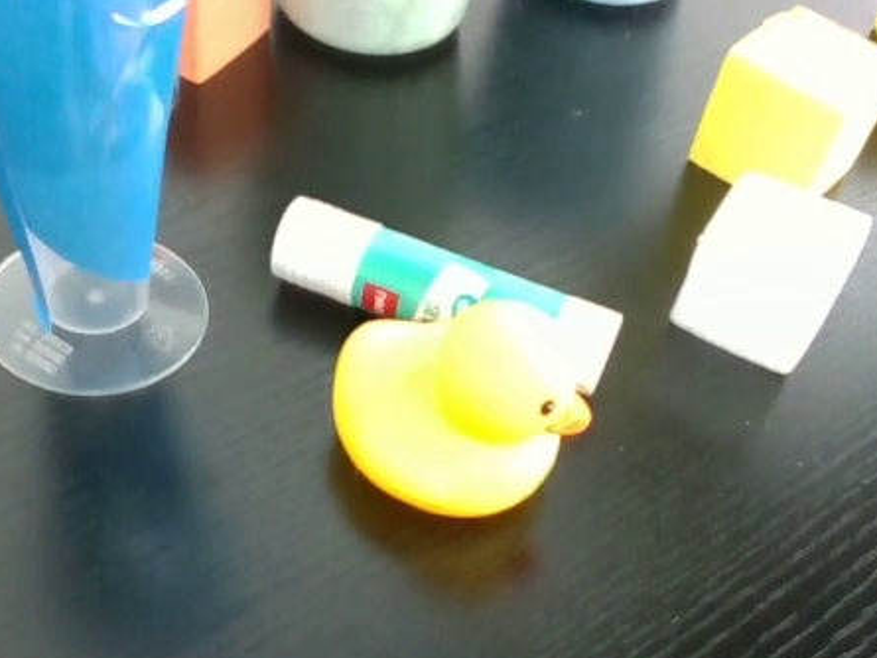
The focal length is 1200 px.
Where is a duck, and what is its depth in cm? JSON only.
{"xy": [456, 408], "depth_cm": 24.4}
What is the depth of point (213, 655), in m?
0.230
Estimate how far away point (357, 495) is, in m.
0.259
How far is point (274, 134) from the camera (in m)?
0.335
